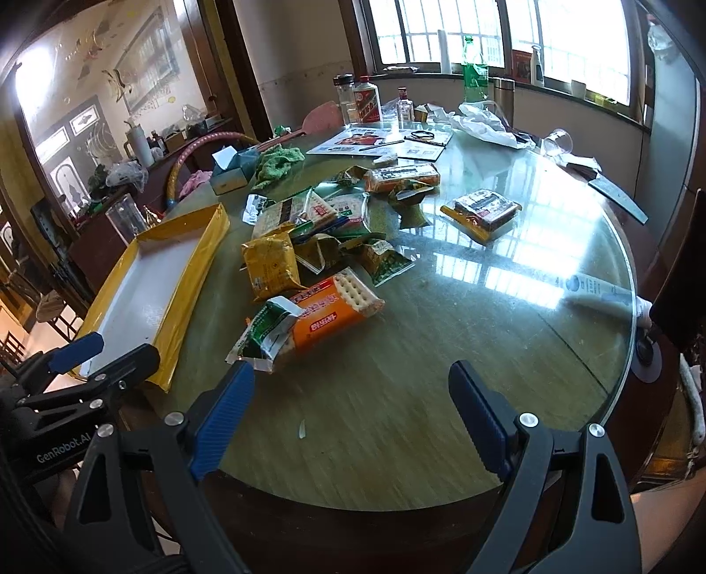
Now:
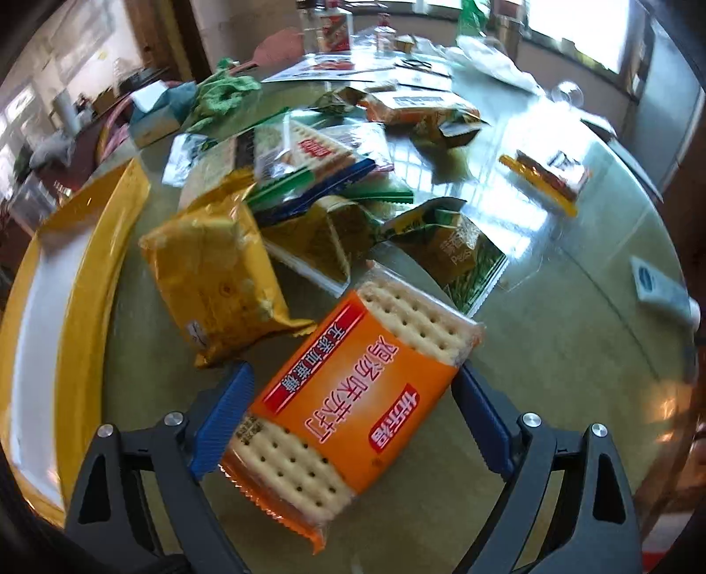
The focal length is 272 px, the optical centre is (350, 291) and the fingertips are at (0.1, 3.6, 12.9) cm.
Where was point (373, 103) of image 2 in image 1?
[370, 177]
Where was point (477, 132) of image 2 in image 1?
[425, 193]
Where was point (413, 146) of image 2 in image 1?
[389, 205]
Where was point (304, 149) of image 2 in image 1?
[315, 210]
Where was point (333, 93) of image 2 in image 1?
[345, 171]
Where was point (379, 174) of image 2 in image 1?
[354, 224]
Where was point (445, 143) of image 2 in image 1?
[403, 203]
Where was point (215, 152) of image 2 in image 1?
[273, 208]
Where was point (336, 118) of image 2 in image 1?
[348, 188]
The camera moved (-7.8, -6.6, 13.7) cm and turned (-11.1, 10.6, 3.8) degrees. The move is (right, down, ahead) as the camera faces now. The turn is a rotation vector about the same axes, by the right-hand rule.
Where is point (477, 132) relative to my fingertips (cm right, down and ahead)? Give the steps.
Match in image 1: (425, 193)
Lens distortion: too large to triangulate
Depth by eye: about 18.1 cm
Right of the camera: about 10.6 cm
Down from the camera: about -13.3 cm
From the fingertips = (right, down, depth) - fingertips = (10.6, -13.3, 18.1) - (0.1, 3.6, 12.9) = (10.5, -16.9, 5.2) cm
Would the fingertips close on that exact spot? no
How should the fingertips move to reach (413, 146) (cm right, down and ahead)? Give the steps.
Match in image 1: (389, 205)
Lens distortion: large, but it has little effect on this depth
With the camera's turn undone = (389, 205) rotated by (11.1, -10.6, -3.8) degrees = (331, 142)
Shift in x = 331 - 413 = -82 px
Pixels from centre = 331 - 350 = -19 px
Depth = (focal length * move right - pixels from centre * move ahead) / shift = (272 * (-7.8) - (-19) * 13.7) / (-82) = (-2121.6 - (-260.3)) / (-82) = -1861.3 / (-82) = 22.7 cm
Right of the camera: about 6.0 cm
Down from the camera: about -13.7 cm
From the fingertips = (right, down, depth) - fingertips = (6.0, -13.7, 22.7) - (0.1, 3.6, 12.9) = (5.9, -17.3, 9.8) cm
Would the fingertips close on that exact spot? no
